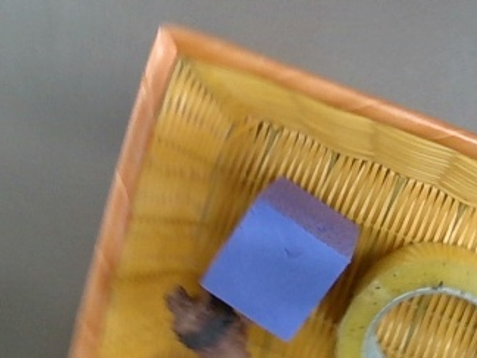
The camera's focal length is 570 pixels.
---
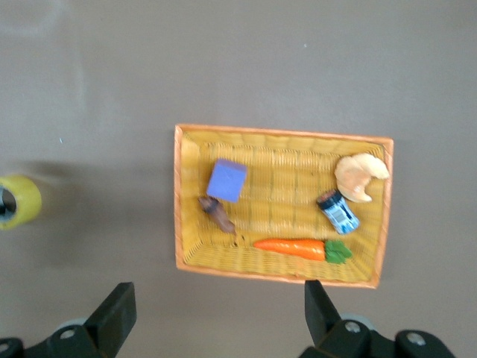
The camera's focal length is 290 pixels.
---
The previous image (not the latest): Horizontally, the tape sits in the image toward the right.
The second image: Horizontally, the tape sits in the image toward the left.
